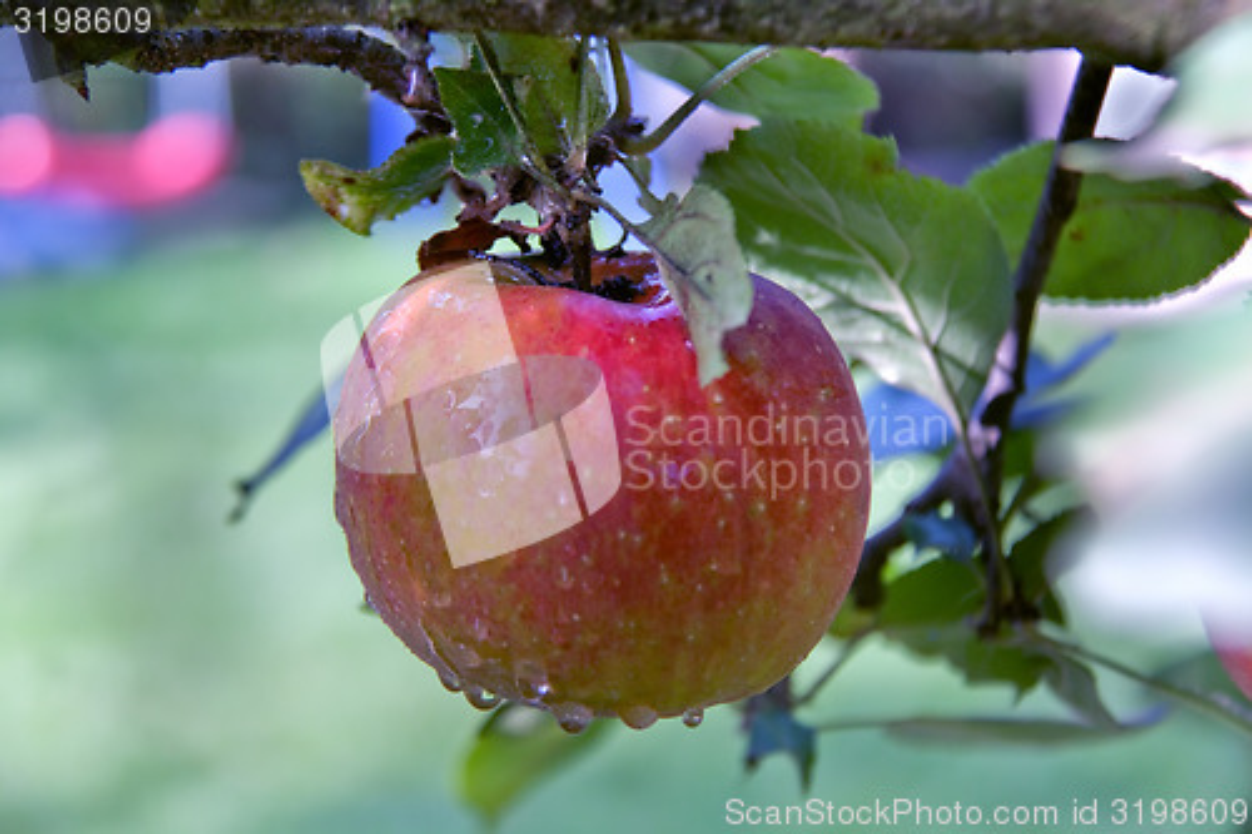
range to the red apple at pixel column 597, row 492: 298mm.
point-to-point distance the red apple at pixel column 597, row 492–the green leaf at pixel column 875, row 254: 97mm.
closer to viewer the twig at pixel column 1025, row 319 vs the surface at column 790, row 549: The surface at column 790, row 549.
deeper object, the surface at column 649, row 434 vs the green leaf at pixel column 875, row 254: The green leaf at pixel column 875, row 254.
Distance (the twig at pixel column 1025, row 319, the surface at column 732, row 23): 134mm.
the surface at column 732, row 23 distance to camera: 269mm.
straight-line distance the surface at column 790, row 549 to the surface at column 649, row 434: 27mm.
